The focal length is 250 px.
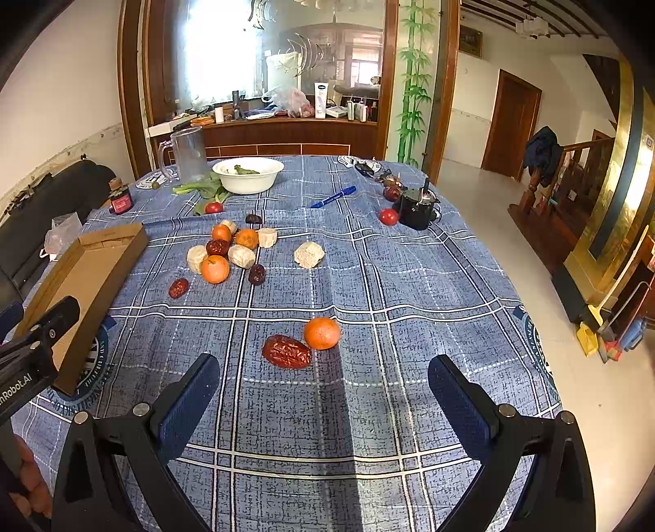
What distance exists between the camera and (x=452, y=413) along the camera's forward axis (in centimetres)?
7.5

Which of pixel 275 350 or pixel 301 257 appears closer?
pixel 275 350

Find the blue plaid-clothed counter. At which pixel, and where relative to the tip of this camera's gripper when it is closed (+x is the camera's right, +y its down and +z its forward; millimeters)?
(369,287), offset (53, -31, 168)

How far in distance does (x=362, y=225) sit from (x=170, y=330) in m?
0.318

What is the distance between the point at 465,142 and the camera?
3.361 m

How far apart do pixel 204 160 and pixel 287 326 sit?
1.607 feet

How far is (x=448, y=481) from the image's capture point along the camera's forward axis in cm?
13.8

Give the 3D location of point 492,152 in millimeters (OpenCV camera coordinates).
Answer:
(3033, -2329, 3327)

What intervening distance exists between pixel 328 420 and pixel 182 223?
1.313ft

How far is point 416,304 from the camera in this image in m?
0.275

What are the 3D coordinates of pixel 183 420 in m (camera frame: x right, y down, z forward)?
(-0.047, 0.047, 0.065)

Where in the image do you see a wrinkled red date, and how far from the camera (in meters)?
(287,351), 0.213 meters

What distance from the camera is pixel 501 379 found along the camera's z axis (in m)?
0.189

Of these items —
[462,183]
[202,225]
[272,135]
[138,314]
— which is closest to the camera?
[138,314]

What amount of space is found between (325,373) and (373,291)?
4.60 inches

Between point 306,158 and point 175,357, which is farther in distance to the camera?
point 306,158

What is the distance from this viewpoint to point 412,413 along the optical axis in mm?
187

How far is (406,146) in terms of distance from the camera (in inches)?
40.18

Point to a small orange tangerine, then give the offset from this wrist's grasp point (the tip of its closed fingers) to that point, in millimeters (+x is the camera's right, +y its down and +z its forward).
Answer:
[322, 332], offset (-2, 9, 92)

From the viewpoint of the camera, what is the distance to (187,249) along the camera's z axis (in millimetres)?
344
